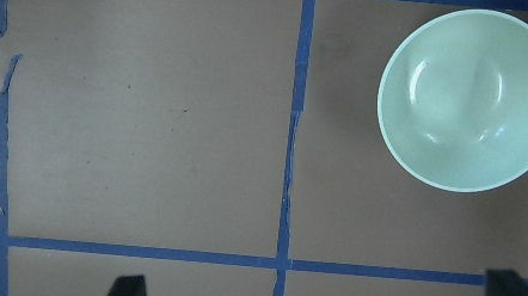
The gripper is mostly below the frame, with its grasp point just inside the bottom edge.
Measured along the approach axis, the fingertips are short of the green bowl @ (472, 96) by 29.5 cm.
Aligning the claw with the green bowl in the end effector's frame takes 15.0 cm right and 1.6 cm up.
